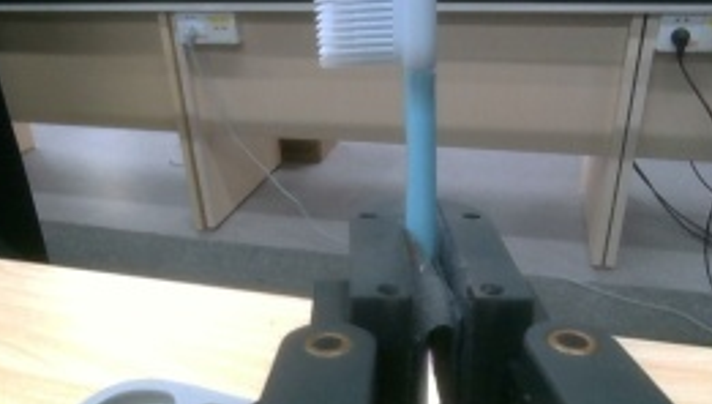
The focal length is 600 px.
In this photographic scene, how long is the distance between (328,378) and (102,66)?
5.887 feet

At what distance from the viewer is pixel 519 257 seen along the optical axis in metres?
1.638

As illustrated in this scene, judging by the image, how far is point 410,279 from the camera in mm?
83

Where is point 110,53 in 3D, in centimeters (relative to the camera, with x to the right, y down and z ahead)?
(-67.6, -40.9, 163.5)

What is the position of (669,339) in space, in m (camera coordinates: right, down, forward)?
(0.703, 0.309, 1.315)

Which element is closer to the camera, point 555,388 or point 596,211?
point 555,388

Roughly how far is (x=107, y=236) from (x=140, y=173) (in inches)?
18.59

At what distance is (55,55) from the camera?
5.532 feet

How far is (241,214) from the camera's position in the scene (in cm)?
193.6

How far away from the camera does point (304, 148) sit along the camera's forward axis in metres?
2.250

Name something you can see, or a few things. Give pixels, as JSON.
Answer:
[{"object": "blue-and-white toothbrush", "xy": [413, 113]}]

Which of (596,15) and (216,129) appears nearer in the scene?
(596,15)

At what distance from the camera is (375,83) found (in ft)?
4.906

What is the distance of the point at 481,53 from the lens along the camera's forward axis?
1.392 m

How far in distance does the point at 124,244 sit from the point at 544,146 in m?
1.252

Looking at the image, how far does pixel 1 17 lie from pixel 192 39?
592 mm

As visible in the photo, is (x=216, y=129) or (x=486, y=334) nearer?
(x=486, y=334)

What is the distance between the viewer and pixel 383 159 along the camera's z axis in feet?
7.465
